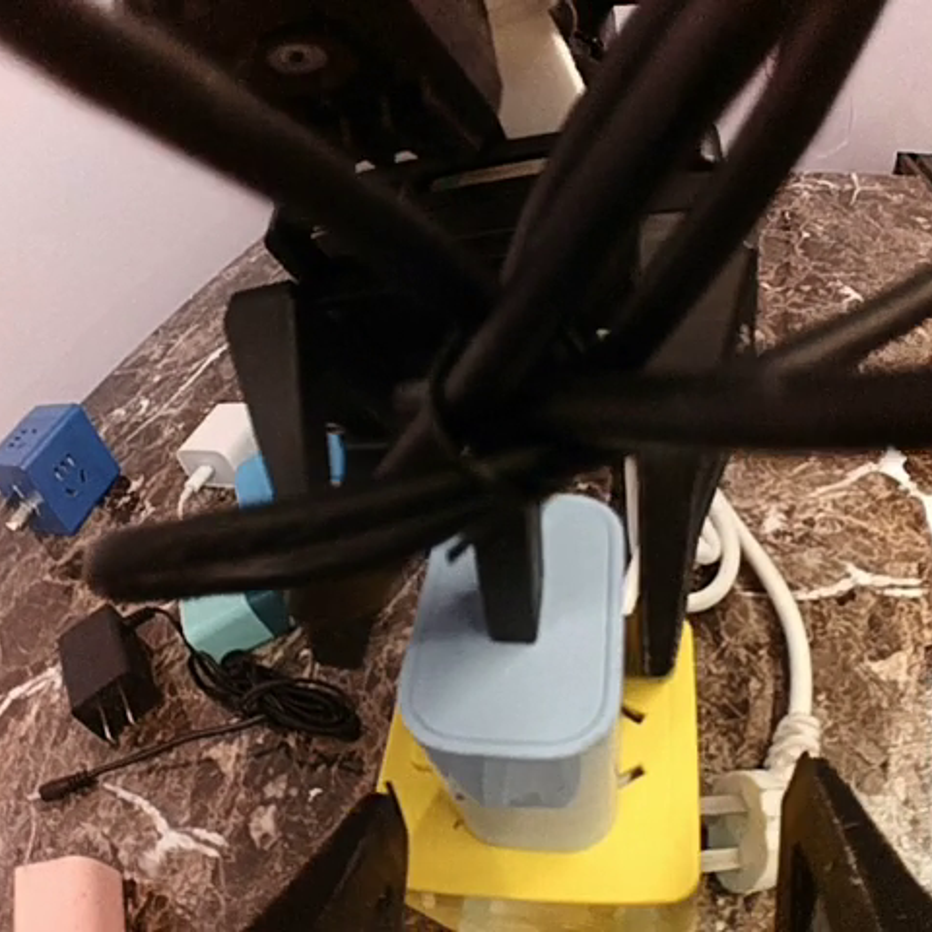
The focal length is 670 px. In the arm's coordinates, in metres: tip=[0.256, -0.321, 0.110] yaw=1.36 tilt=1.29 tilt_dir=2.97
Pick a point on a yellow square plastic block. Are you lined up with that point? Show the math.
Yellow square plastic block: at (645, 865)
Going straight down, the gripper lands at: (557, 822)
Gap right in the picture ~ 0.012 m
Gap up in the picture ~ -0.006 m
Picture right, in the arm's axes = (cos(yaw), sin(yaw)) = (cos(1.36), sin(1.36)) = (0.209, 0.978)
Picture up, in the arm's axes = (-sin(yaw), cos(yaw)) = (-0.978, 0.209)
Move = gap right * picture right + gap up * picture up = 0.012 * (0.209, 0.978) + (-0.006) * (-0.978, 0.209) = (0.008, 0.010) m
Goal = tip + move = (0.256, -0.321) + (0.008, 0.010) = (0.264, -0.311) m
Distance to move = sqrt(0.008**2 + 0.010**2) = 0.013 m
Lined up (within 0.02 m)? 0.013 < 0.02, so yes
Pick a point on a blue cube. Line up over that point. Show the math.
Blue cube: at (55, 465)
Going straight down, the gripper lands at: (557, 822)
Gap right in the picture ~ -0.302 m
Gap up in the picture ~ 0.213 m
Picture right, in the arm's axes = (cos(yaw), sin(yaw)) = (cos(1.36), sin(1.36)) = (0.209, 0.978)
Picture up, in the arm's axes = (-sin(yaw), cos(yaw)) = (-0.978, 0.209)
Move = gap right * picture right + gap up * picture up = -0.302 * (0.209, 0.978) + 0.213 * (-0.978, 0.209) = (-0.271, -0.251) m
Goal = tip + move = (0.256, -0.321) + (-0.271, -0.251) = (-0.015, -0.572) m
Distance to move = sqrt((-0.271)**2 + (-0.251)**2) = 0.369 m
Lined up already (within 0.02 m)? 0.369 >= 0.02, so no
